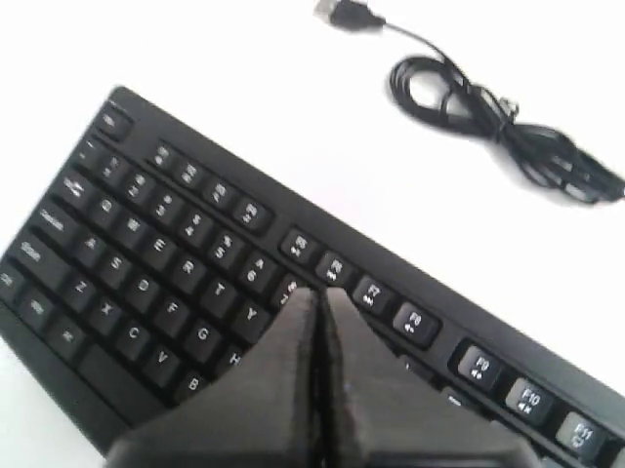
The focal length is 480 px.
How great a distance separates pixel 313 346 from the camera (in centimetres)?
9.6

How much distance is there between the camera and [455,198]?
0.223 meters

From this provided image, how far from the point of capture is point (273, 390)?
70 mm

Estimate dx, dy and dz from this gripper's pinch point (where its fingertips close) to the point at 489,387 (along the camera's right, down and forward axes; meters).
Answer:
(0.064, 0.030, 0.059)

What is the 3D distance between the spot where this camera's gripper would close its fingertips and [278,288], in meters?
0.091

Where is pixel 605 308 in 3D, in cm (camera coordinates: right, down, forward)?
(12.0, 3.9, 19.9)

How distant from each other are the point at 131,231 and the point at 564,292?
198mm

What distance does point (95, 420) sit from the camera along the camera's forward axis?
8.81 inches

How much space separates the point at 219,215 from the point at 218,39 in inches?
4.43

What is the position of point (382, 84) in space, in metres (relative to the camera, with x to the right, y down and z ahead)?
(0.036, -0.066, 0.245)

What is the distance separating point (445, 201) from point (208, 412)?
0.593 feet

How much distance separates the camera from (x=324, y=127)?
247 millimetres

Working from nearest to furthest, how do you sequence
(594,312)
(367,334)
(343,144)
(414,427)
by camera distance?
(414,427) → (367,334) → (594,312) → (343,144)

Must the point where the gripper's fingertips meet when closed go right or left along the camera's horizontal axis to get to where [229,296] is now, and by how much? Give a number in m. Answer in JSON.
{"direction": "left", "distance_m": 0.039}

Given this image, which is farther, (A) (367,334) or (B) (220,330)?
(B) (220,330)

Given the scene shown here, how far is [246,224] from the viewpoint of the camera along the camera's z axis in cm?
21.9

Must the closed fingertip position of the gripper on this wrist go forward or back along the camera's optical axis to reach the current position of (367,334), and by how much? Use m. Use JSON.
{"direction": "back", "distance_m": 0.028}

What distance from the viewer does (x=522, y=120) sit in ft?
0.732

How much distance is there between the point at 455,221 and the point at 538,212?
3.5 centimetres

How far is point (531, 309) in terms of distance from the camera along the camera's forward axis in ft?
0.670

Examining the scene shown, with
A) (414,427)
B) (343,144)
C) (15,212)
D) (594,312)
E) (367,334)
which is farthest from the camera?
(15,212)

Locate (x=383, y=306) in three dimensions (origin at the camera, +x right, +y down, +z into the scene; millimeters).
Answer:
(29, 38, 196)

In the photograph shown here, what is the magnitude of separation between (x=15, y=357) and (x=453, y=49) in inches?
10.88

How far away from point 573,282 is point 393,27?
0.149 m

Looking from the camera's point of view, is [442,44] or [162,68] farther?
[162,68]

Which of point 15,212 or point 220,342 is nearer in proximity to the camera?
point 220,342

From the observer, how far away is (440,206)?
224 mm
